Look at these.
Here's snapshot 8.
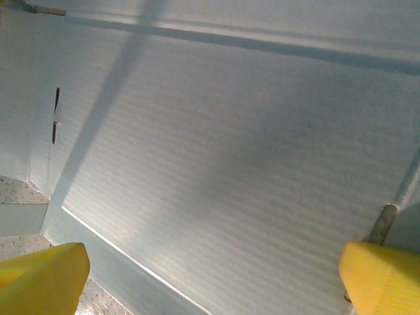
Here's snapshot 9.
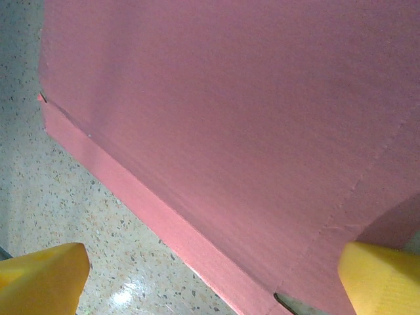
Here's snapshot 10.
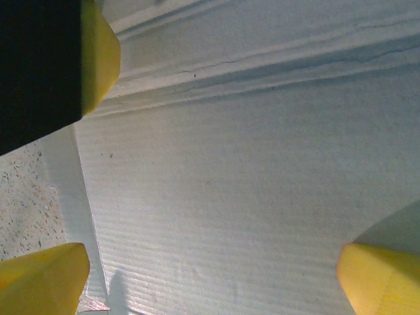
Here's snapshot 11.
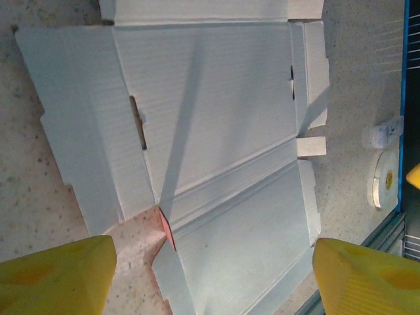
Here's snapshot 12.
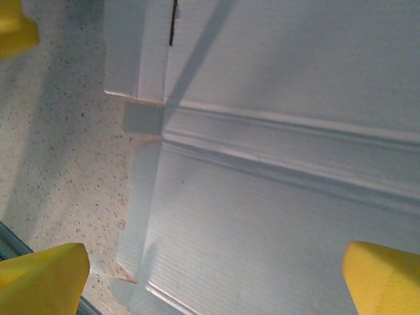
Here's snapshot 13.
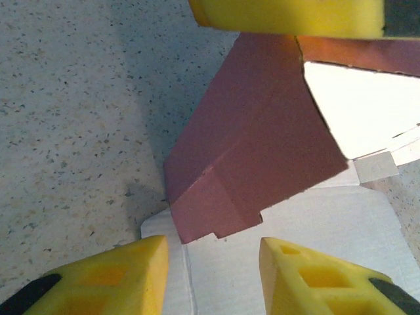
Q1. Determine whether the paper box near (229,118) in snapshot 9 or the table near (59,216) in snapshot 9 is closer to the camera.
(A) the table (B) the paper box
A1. B

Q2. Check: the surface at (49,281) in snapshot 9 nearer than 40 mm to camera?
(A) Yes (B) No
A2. B

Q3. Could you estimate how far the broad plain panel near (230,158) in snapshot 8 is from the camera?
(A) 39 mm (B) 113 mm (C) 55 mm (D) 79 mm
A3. B

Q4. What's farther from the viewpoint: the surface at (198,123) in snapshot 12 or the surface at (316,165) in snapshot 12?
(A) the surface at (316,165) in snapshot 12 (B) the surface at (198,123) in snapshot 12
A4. B

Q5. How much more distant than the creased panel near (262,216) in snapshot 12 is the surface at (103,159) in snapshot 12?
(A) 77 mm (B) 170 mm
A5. A

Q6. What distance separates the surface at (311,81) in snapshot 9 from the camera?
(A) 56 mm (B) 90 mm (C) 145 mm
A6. B

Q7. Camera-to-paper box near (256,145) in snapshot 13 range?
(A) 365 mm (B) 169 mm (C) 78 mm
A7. C

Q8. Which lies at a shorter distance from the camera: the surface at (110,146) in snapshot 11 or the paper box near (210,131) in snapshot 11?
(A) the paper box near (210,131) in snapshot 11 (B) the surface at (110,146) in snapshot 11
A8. B

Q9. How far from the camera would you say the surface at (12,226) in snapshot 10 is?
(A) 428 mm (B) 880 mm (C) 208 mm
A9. C

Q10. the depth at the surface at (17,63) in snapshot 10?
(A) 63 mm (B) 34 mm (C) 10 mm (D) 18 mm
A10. A

